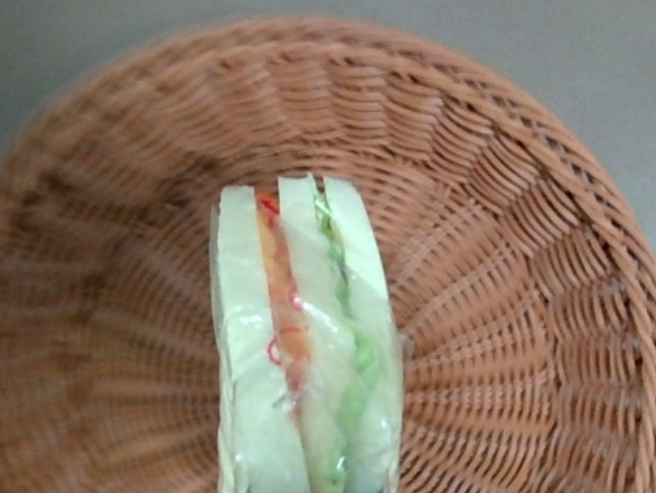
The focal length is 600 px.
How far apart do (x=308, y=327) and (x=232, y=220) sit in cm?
3.5

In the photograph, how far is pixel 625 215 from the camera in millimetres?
215

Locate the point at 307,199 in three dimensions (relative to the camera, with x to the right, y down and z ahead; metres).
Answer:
(-0.005, -0.012, 0.155)

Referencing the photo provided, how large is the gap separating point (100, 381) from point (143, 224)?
0.246ft

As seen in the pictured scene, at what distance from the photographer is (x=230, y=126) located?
0.26 meters

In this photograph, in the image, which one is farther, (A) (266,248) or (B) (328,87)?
(B) (328,87)

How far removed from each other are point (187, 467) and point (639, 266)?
215mm

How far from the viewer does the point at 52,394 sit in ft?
0.91

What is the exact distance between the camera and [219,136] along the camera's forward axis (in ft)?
0.85

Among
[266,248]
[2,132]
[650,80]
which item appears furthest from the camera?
[2,132]

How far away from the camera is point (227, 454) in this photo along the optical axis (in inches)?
5.12

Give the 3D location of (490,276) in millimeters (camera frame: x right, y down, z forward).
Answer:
(71, 13, 259)

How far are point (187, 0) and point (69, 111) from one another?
0.09 meters

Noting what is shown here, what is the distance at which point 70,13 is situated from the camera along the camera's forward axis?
29.3 centimetres

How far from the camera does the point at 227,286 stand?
0.14 m

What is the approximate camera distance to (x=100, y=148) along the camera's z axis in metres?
0.25

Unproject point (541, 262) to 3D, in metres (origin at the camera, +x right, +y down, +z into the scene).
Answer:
(0.091, 0.006, 0.249)

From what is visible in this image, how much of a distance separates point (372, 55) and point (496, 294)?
112 millimetres

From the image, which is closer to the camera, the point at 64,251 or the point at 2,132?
the point at 64,251

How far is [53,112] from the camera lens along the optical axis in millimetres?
235

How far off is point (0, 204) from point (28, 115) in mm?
74

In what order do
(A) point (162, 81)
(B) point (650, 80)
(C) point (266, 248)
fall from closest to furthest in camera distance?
(C) point (266, 248) < (A) point (162, 81) < (B) point (650, 80)

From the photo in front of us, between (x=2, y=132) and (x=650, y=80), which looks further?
(x=2, y=132)
